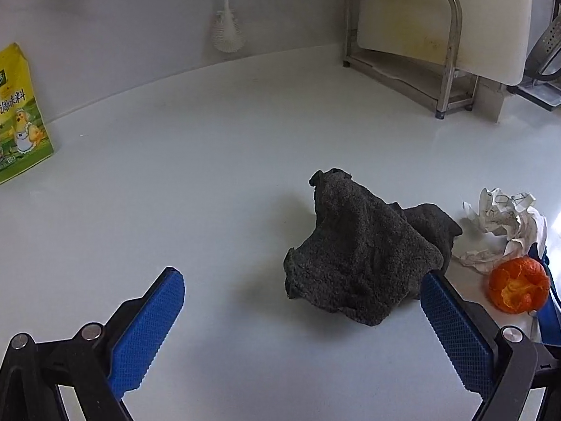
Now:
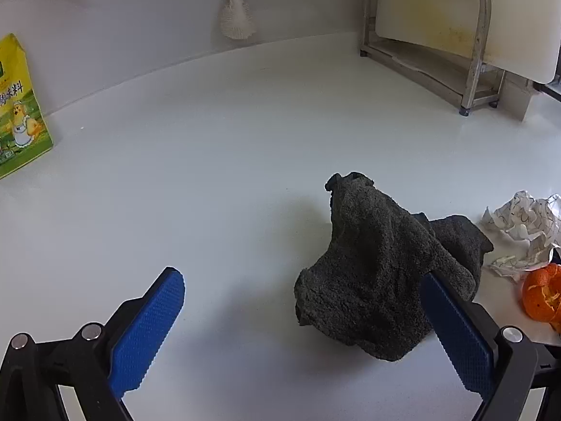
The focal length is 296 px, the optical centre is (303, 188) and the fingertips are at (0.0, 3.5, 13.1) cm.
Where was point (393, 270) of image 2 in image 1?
[369, 248]
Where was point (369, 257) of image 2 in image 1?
[347, 238]
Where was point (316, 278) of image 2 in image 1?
[303, 256]
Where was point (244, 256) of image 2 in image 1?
[238, 244]
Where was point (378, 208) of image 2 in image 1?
[355, 196]
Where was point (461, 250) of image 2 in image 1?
[430, 231]
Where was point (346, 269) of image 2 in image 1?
[328, 249]
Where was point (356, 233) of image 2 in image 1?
[336, 218]
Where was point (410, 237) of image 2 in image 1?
[383, 220]
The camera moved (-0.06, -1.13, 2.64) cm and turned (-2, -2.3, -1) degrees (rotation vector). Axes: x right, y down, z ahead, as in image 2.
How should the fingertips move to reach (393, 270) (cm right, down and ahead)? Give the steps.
Same point in image 1: (369, 248)
Lens distortion: too large to triangulate
Depth by eye ≈ 13.4 cm
Right of the camera ≈ 4.4 cm
Down from the camera ≈ 4.0 cm
Offset = (right, down, depth) − fingertips = (4.4, 4.0, 13.4) − (0.0, 3.5, 13.1) = (4.4, 0.5, 0.3) cm
If I closed now, would that point be between the fingertips? maybe
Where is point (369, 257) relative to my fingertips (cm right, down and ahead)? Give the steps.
Same point in image 1: (347, 238)
Lens distortion: too large to triangulate
Depth by eye ≈ 14.0 cm
Right of the camera ≈ 3.3 cm
Down from the camera ≈ 3.4 cm
Offset = (right, down, depth) − fingertips = (3.3, 3.4, 14.0) − (0.0, 3.5, 13.1) = (3.3, -0.1, 0.9) cm
If I closed now, would that point be between the fingertips? maybe
